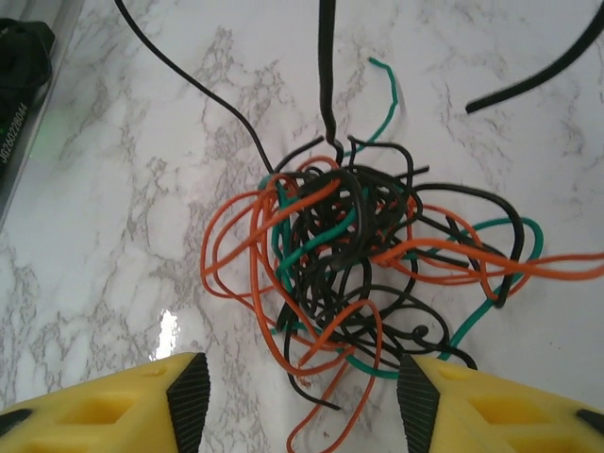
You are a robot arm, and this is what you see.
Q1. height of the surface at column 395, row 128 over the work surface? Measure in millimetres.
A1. 0 millimetres

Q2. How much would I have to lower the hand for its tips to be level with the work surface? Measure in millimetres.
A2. 72 millimetres

